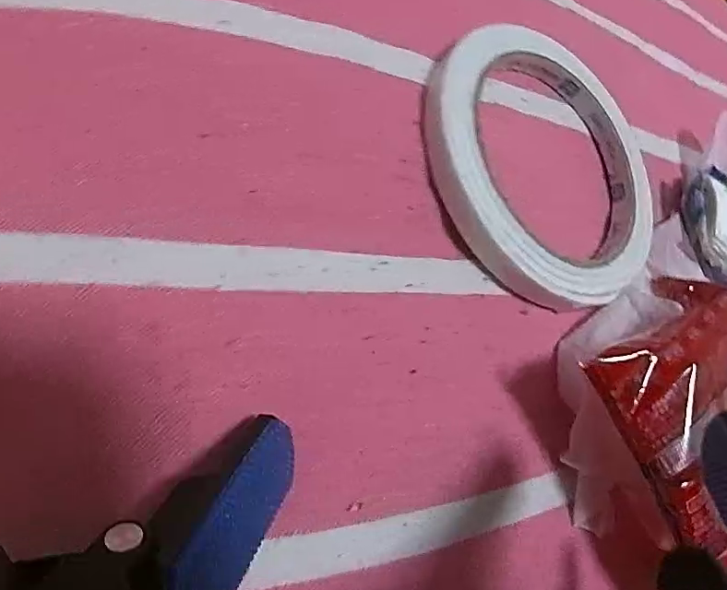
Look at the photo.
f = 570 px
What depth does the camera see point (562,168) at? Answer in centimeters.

It's 19.3 cm away.

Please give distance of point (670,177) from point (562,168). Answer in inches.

Around 3.1 in, point to point.

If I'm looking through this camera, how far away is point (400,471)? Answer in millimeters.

It's roughly 135 mm from the lens.

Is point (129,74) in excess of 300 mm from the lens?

No.

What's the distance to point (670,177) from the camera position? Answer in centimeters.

It's roughly 23.0 cm from the lens.

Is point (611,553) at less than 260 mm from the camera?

Yes.

